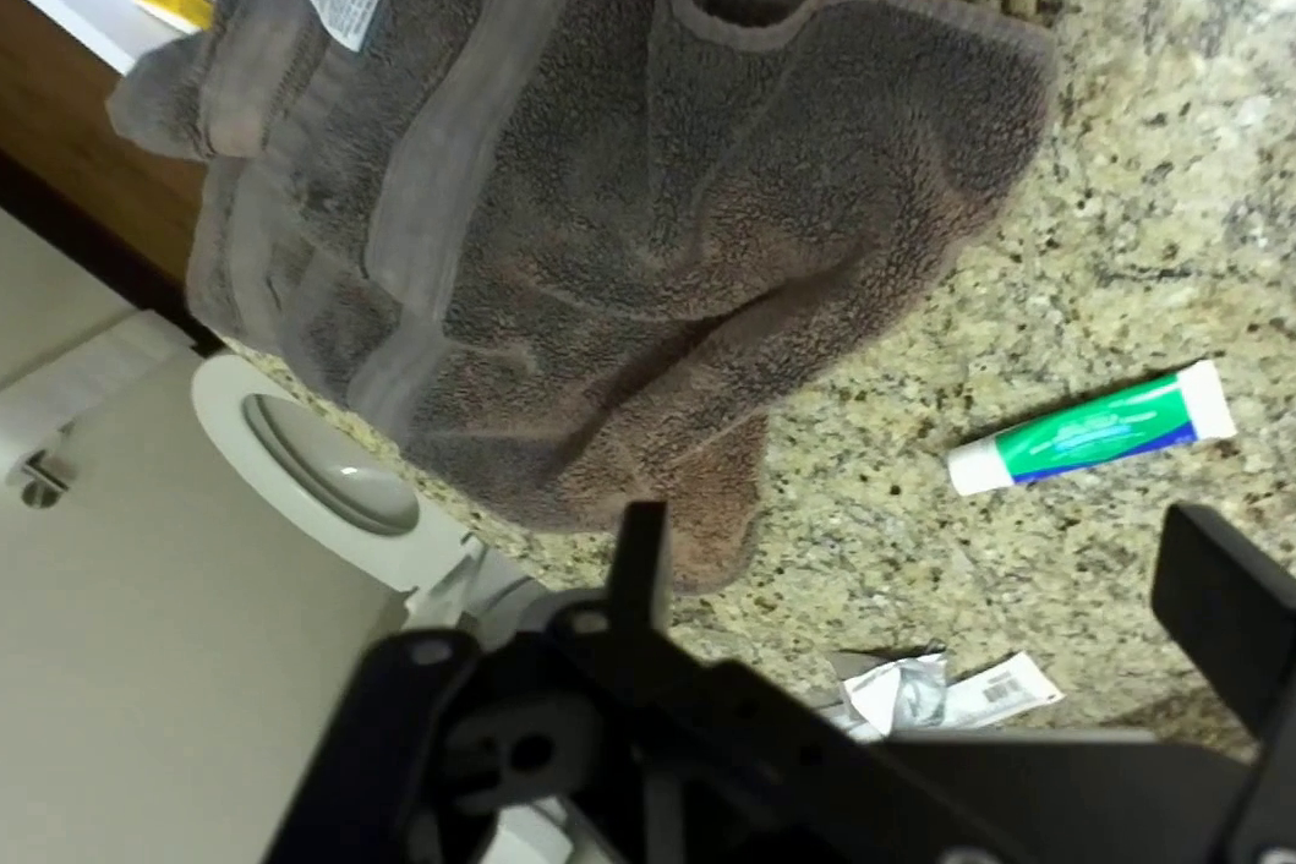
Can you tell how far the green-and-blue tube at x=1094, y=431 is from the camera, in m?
The camera is 0.40 meters from the green-and-blue tube at x=1094, y=431.
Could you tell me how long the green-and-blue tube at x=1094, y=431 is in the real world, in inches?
My estimate is 5 inches.
